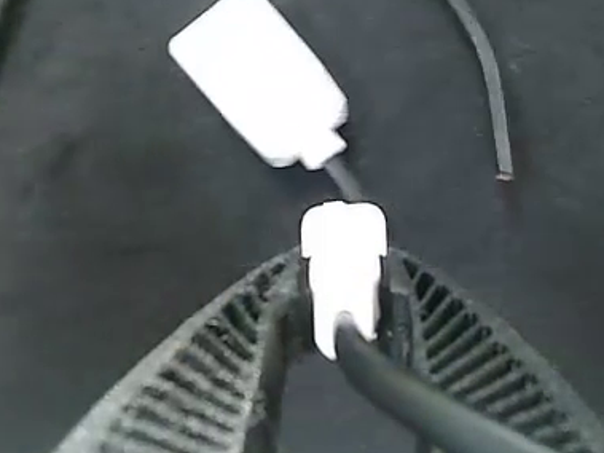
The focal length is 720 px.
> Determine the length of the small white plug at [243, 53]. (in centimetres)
approximately 5.7 centimetres
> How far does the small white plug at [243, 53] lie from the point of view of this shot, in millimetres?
approximately 215 millimetres
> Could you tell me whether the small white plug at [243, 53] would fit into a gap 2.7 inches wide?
yep
